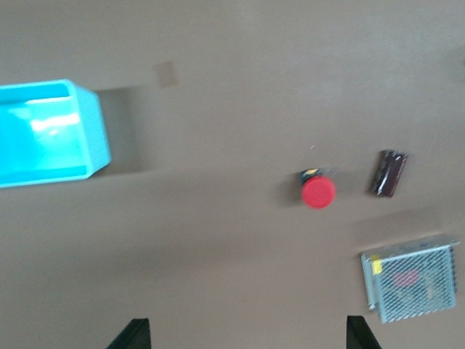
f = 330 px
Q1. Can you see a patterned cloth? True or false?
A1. false

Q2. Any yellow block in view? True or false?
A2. false

